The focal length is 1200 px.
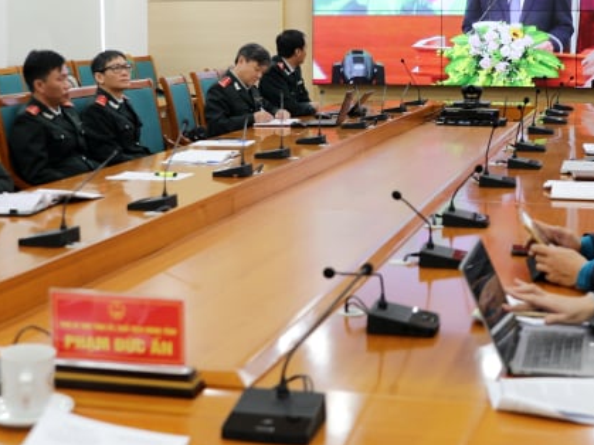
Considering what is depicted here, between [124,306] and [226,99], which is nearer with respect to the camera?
[124,306]

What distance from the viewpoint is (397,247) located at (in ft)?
10.0

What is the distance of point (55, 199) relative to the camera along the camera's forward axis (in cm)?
349

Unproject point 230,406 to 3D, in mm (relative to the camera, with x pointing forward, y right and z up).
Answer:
(1722, -96, -262)

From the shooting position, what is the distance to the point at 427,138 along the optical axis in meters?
6.28

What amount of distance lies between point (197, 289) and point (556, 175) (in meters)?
2.16

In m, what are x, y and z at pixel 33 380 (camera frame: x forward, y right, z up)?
(1.61, -0.35, -0.21)

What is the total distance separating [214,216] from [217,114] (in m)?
3.31

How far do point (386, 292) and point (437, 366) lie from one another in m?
0.58

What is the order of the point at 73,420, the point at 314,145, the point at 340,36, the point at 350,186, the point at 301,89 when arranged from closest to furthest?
the point at 73,420, the point at 350,186, the point at 314,145, the point at 301,89, the point at 340,36

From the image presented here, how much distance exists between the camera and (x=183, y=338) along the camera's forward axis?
172 centimetres

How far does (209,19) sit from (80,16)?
1.39 metres

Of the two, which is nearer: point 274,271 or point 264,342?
point 264,342

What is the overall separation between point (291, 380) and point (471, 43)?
25.9 feet

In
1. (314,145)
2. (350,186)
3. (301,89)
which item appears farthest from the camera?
(301,89)

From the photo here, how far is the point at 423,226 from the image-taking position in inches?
132

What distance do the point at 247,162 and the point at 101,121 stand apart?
1.19 m

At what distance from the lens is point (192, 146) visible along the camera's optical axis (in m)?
5.09

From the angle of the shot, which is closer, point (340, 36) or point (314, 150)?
point (314, 150)

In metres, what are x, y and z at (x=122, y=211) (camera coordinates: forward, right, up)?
(3.33, -0.49, 0.03)

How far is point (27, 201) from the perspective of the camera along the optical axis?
340 centimetres

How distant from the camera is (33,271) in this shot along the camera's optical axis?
2559mm

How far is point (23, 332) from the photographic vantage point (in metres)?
2.17
